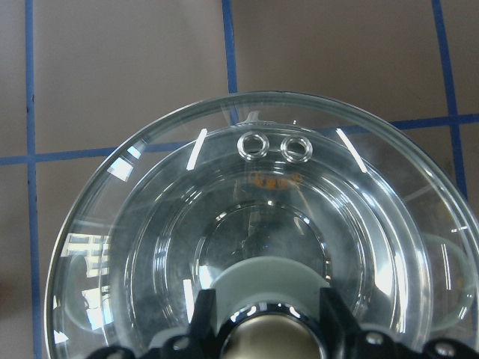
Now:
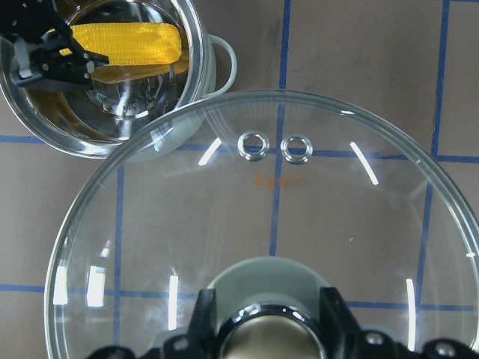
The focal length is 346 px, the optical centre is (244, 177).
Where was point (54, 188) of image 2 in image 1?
out of view
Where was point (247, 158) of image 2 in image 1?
moved
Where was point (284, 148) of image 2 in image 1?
moved
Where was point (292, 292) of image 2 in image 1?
moved
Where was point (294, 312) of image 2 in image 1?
moved
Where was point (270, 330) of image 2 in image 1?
moved
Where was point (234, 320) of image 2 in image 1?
moved
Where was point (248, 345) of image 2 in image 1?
moved
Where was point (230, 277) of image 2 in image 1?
moved
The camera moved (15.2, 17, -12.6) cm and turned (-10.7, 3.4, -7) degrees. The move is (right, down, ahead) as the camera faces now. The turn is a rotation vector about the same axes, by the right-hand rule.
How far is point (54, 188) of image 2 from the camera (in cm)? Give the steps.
In image 1: out of view, so can't triangulate
Estimated depth ≈ 53.1 cm
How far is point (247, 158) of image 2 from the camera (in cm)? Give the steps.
In image 1: it moved, so can't triangulate
Estimated depth ≈ 24.5 cm
